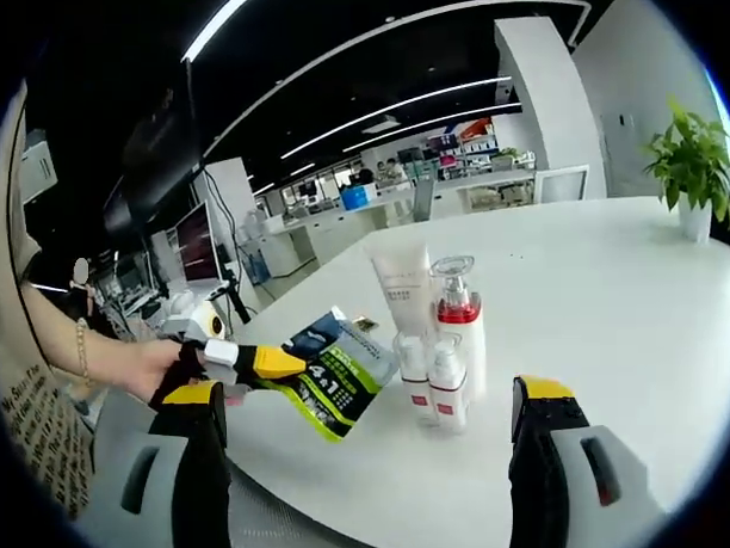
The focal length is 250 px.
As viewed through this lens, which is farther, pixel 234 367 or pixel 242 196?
pixel 242 196

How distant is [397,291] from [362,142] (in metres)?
5.754

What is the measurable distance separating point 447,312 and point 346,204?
2.882 m

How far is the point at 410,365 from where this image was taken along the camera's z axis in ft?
0.659

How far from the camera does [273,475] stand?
20.7 cm

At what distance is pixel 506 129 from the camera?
167.27 inches

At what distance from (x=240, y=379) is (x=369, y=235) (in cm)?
110.7

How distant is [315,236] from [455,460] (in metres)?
3.176

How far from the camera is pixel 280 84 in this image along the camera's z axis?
238.9 cm

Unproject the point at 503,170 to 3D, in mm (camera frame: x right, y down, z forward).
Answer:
(2167, -1619, 3253)

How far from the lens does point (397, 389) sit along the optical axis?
0.975 ft

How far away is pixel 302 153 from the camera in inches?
200.49

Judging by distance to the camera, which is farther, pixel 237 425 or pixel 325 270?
pixel 325 270

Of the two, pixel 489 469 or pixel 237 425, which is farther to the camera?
pixel 237 425

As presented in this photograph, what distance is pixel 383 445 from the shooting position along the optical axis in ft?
0.734

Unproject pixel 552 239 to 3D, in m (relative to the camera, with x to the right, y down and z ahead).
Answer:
(0.505, -0.092, 0.534)

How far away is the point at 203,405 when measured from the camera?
0.073 metres

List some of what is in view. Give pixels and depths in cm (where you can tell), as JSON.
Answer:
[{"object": "potted plant", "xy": [692, 165]}, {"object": "white tube", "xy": [402, 290], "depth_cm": 23.6}, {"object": "pump bottle", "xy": [457, 302], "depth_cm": 20.4}, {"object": "white table", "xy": [608, 296]}]
